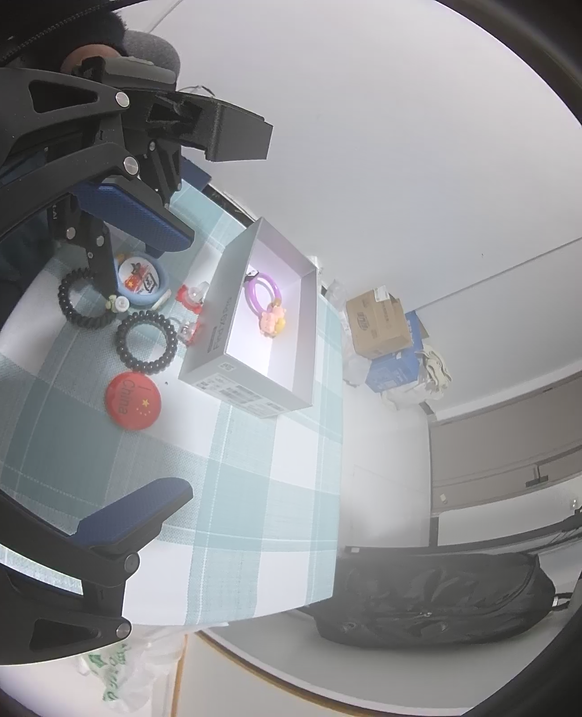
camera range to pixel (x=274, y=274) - 34 centimetres
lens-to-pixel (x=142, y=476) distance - 17 centimetres
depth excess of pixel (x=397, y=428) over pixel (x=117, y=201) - 158 centimetres
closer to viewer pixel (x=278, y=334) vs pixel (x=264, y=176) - pixel (x=278, y=334)
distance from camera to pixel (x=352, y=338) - 118 centimetres
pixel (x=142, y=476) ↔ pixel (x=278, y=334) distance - 21 centimetres
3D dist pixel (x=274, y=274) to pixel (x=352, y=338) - 92 centimetres
